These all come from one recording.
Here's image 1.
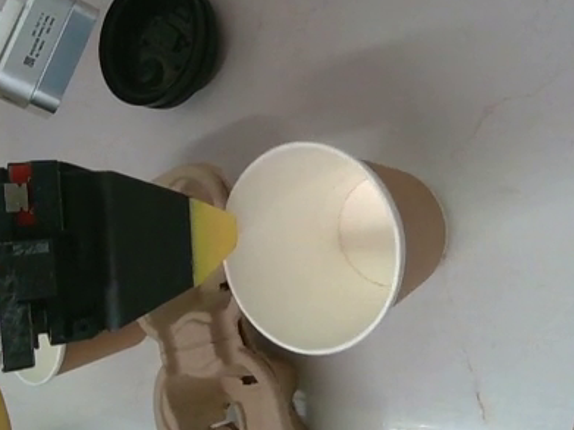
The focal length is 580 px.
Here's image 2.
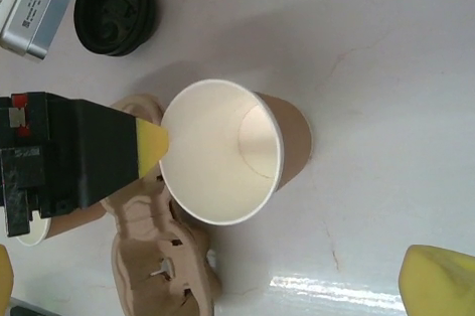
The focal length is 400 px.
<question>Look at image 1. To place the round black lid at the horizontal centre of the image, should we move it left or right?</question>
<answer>right</answer>
